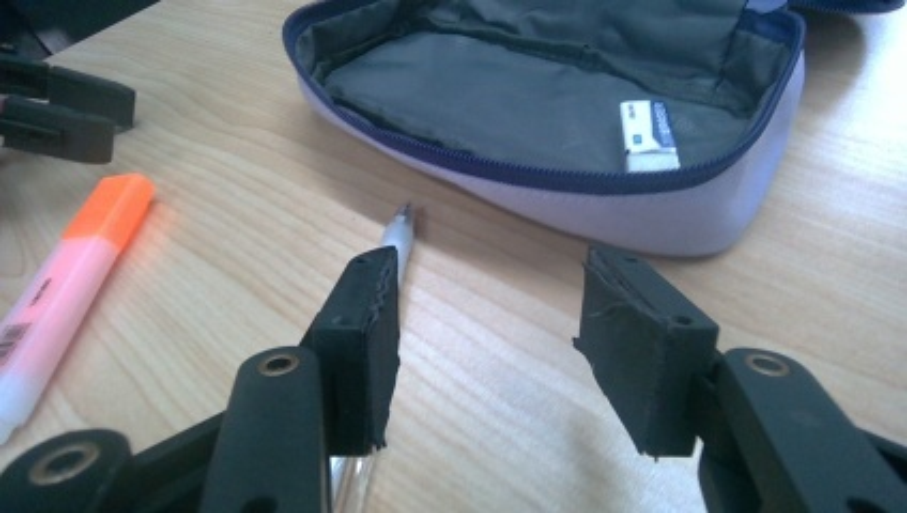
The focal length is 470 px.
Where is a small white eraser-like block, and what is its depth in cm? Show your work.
Pixel: (651, 146)
Opposite edges: (625, 138), (670, 132)
Apparent span = sqrt((670 - 625)^2 + (138 - 132)^2) = 45 px
Real span: about 1.7 cm
Depth = focal length * real span / apparent span = 470 * 1.7 / 45 = 17.8 cm
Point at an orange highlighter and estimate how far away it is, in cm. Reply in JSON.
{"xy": [41, 321], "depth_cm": 16.8}
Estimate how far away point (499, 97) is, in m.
0.220
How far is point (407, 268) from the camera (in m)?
0.174
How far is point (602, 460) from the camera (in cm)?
12.2
